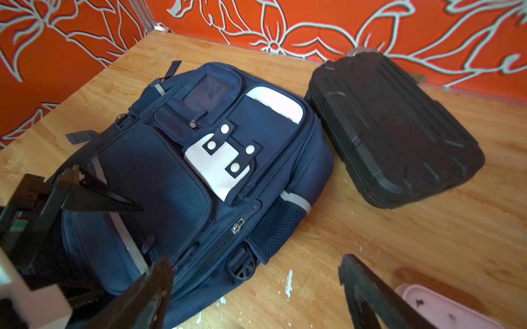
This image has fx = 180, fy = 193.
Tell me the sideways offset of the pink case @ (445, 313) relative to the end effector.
Right by 7.4 inches
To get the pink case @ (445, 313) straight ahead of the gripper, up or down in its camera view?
Down
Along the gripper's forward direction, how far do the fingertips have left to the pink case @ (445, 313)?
Approx. 1.4 inches
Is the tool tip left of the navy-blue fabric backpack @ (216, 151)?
Nope
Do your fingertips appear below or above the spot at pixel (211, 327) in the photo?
Above
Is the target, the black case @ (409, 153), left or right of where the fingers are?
Right
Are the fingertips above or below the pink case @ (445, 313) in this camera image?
Above
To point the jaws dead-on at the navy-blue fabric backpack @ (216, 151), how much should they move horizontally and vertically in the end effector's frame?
Left by 2.3 inches, down by 1.3 inches
